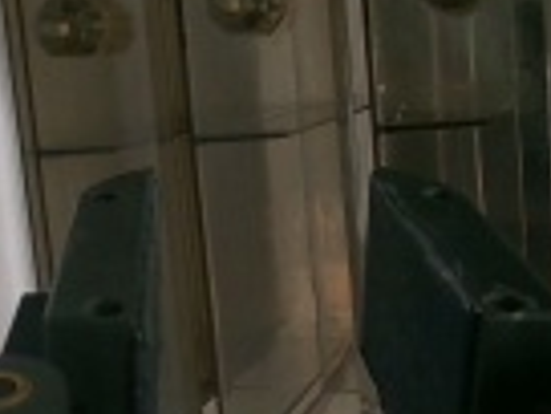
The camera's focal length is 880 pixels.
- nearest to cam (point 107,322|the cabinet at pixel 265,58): point 107,322
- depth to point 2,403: 6.3 cm
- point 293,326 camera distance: 16.1 cm
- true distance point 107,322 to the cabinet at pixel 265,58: 9.0 cm
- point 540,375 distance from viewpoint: 7.6 cm
